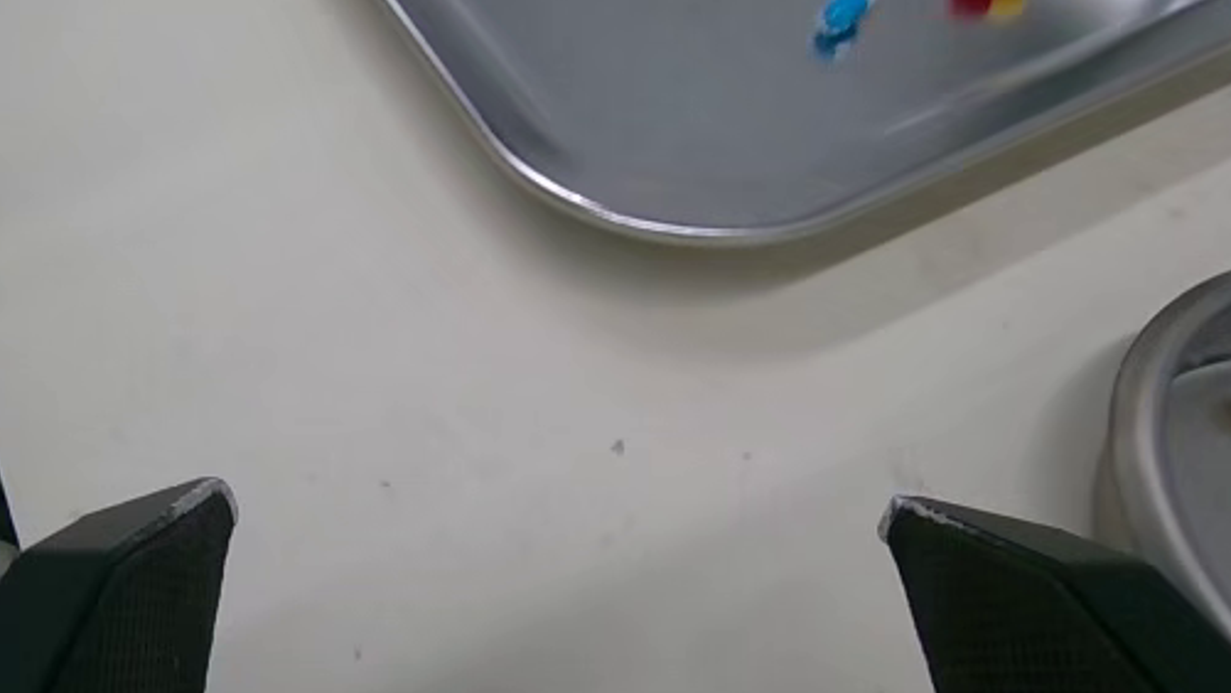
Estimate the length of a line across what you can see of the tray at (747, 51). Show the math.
True size ≈ 15.3 cm
Edge pixels: (423, 51), (1217, 51)
Size in pixels = 1217 - 423 = 794 px
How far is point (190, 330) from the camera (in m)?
0.185
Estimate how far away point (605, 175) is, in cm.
19.5
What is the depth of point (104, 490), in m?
0.169
